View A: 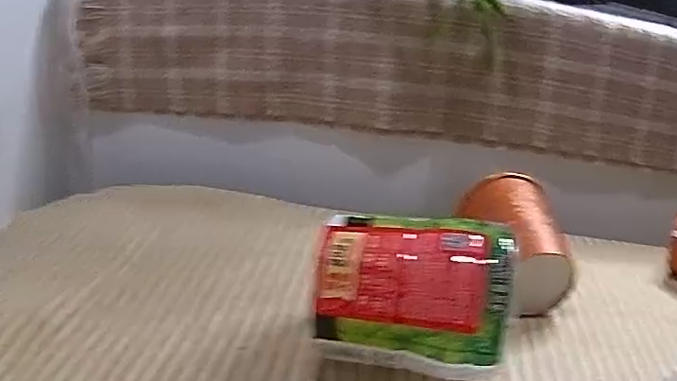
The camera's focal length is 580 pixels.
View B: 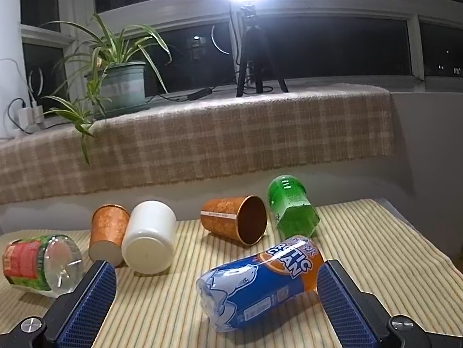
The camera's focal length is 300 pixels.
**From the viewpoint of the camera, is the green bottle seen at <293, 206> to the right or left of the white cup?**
right

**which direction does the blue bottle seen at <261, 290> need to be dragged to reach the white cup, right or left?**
left

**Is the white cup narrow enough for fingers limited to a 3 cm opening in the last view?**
no

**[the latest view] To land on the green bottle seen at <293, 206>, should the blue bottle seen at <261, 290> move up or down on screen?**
up

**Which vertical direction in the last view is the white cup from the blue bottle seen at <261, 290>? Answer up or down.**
up

